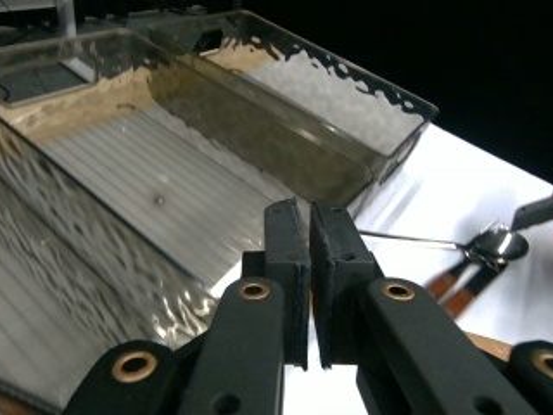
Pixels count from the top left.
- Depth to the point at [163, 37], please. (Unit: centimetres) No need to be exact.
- Approximately 36 cm.
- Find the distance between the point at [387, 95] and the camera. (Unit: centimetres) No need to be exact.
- Roughly 41 cm.
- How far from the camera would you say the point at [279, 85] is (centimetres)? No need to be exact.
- Estimated at 48 cm.
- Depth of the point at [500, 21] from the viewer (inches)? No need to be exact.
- It's roughly 23 in from the lens.
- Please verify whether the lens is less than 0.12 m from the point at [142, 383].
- Yes
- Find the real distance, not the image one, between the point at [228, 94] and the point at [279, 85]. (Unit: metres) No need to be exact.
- About 0.19 m apart.
